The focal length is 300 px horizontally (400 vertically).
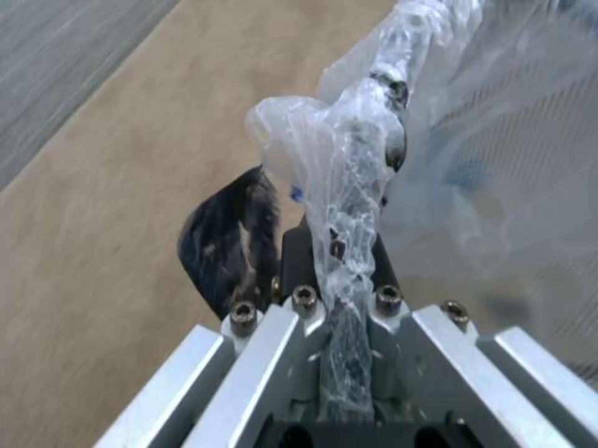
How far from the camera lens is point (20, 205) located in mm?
444

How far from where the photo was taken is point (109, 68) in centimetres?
58.7

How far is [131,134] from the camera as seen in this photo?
0.528 meters

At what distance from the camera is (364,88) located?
119 mm

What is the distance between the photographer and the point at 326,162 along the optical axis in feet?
0.381

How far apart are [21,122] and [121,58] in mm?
194

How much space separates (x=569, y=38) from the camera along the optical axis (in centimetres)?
15.1

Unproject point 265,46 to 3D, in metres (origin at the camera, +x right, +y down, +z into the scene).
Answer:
(-0.076, -0.309, 0.688)

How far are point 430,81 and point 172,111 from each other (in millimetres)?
531

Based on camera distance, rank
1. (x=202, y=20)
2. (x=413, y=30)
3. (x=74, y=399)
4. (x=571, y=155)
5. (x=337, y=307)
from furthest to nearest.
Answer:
(x=202, y=20) > (x=74, y=399) > (x=571, y=155) > (x=413, y=30) > (x=337, y=307)

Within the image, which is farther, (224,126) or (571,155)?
(224,126)

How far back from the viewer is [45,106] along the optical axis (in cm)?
52.8

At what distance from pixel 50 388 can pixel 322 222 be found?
0.417 m

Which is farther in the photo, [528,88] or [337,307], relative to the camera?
[528,88]

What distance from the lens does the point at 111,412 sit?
357mm

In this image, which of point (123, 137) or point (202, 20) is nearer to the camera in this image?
point (123, 137)

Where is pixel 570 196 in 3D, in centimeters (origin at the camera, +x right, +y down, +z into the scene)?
(16.8, -1.4, 18.3)

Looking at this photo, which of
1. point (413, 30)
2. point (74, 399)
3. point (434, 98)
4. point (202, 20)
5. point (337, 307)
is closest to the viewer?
point (337, 307)

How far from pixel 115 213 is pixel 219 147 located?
188 mm

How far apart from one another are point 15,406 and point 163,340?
0.163m

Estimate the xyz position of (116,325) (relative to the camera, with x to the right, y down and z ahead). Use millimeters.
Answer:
(-242, 100, 396)

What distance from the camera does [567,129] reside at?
171 mm

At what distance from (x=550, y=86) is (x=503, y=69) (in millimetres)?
29
